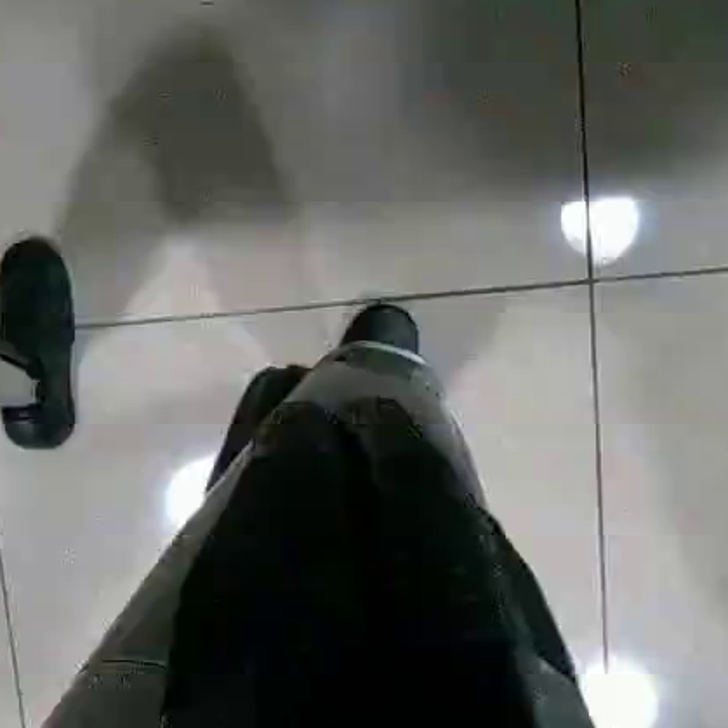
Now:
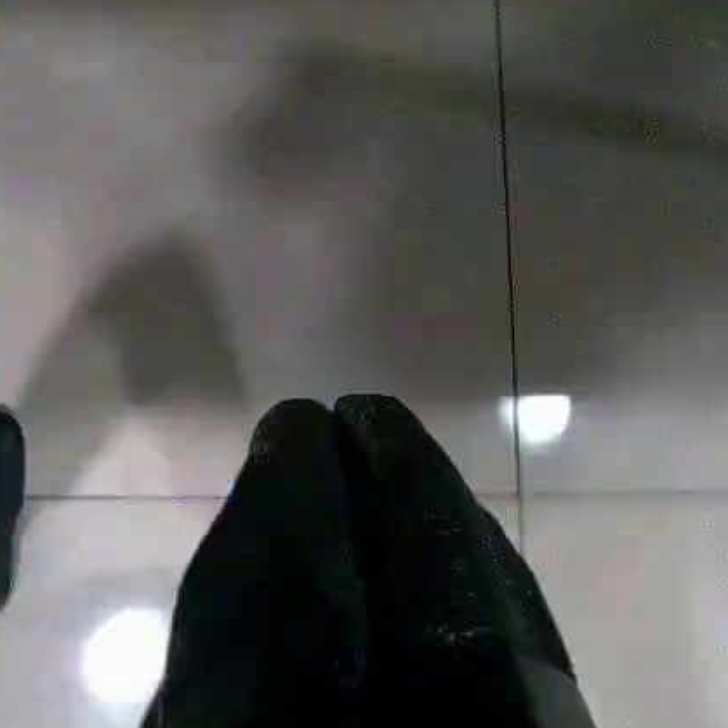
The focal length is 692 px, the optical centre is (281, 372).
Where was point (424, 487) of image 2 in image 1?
on the gripper
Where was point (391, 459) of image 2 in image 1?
on the gripper
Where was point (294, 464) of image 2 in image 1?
on the gripper
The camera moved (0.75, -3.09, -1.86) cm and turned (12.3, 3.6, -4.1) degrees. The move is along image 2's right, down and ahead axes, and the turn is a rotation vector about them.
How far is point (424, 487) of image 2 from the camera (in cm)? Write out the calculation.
In image 1: it moves with the camera, so can't triangulate
Depth by eye ~ 9.7 cm
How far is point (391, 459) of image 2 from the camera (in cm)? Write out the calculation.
In image 1: it moves with the camera, so can't triangulate
Depth by eye ~ 10.3 cm
